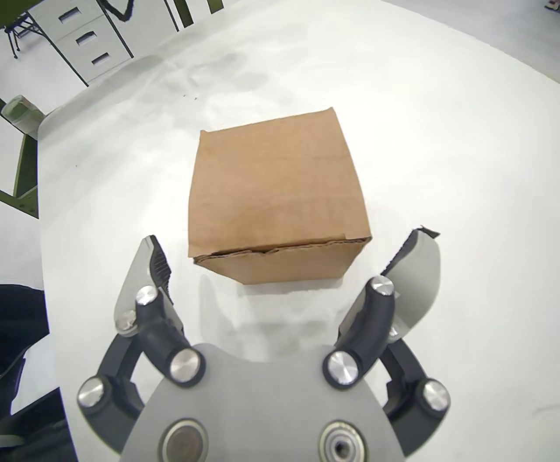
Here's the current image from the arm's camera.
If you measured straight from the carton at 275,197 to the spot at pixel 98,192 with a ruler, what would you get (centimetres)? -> My estimate is 26.2cm.
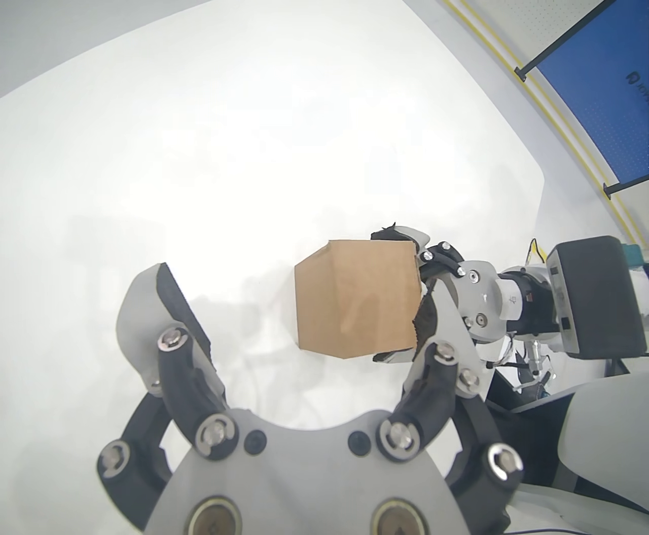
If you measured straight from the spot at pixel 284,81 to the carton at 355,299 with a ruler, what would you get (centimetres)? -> My estimate is 27.8cm.
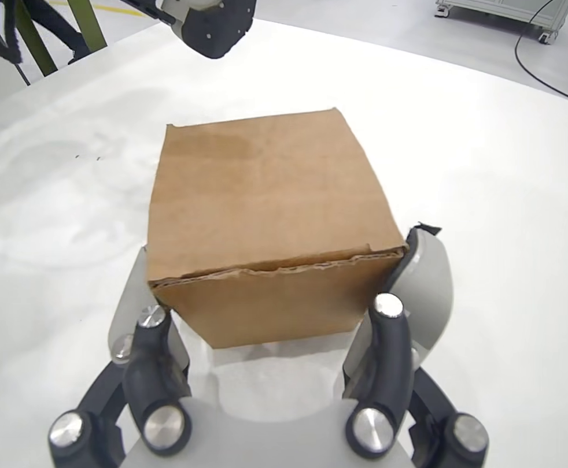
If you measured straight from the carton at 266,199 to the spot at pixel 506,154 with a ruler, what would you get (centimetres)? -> My estimate is 25.2cm.
